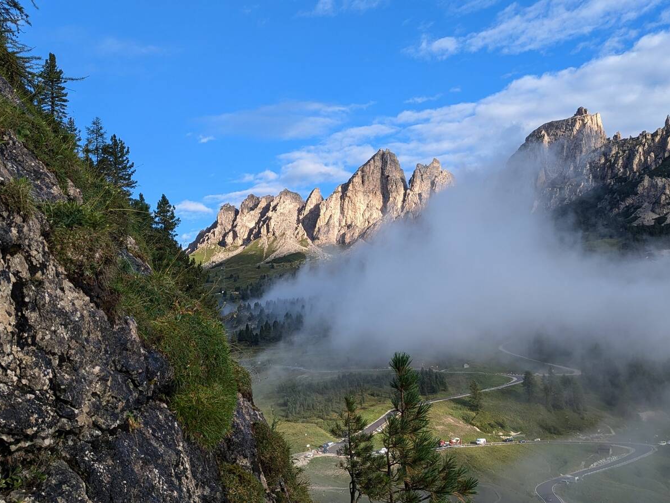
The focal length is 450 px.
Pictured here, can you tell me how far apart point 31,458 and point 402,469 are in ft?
34.5

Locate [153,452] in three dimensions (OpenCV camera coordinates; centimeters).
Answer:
(-339, 374, 849)

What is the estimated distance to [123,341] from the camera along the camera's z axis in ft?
28.0

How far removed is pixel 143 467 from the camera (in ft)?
26.7

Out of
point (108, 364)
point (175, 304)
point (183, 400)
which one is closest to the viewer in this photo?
point (108, 364)

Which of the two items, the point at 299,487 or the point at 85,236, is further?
the point at 299,487

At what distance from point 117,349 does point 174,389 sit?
1.89 meters

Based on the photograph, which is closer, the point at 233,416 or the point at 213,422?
the point at 213,422

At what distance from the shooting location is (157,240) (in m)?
39.4

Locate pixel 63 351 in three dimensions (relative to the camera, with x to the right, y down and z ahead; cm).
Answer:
(-432, 160, 727)

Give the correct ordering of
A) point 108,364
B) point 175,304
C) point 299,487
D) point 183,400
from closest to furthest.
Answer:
point 108,364, point 183,400, point 175,304, point 299,487

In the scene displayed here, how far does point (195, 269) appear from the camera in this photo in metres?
42.6

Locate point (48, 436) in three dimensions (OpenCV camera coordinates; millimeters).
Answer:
(-4269, 2760, 6814)

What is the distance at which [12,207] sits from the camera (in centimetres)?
704

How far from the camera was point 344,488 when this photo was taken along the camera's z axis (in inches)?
3093

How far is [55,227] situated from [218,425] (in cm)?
536

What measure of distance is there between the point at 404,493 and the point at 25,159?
44.1ft

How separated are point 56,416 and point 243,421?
7.01 metres

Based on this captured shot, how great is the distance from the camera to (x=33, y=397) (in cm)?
671

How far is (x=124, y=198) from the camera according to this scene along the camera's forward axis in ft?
59.1

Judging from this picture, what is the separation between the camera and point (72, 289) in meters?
7.76

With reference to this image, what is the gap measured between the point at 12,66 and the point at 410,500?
19147 millimetres

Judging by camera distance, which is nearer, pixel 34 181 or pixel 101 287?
pixel 101 287
